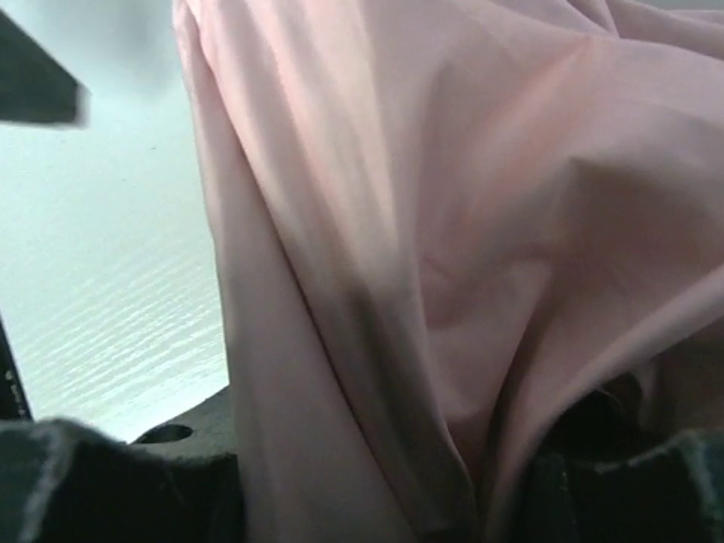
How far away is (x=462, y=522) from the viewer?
8.4 cm

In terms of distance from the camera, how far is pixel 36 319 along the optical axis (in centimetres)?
24.8

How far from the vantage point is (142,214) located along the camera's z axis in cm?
22.0

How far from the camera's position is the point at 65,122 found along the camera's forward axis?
0.182 m

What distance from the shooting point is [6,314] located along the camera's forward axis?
0.257 metres

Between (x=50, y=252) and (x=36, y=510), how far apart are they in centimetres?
23.4

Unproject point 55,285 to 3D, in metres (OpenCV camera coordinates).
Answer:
(-0.122, 0.005, 0.243)

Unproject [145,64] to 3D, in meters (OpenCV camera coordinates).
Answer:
(-0.078, -0.075, 0.216)

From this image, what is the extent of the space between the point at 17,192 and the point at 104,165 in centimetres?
5.2

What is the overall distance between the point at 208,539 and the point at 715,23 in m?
0.147

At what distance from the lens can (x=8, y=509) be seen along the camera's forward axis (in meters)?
0.036

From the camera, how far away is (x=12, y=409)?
10.09 inches

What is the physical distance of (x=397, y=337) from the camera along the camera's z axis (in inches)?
3.26

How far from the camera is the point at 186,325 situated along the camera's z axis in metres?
0.212

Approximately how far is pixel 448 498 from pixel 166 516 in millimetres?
45

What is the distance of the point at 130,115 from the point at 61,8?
58mm

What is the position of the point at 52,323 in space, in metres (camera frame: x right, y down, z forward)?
(-0.124, 0.021, 0.244)
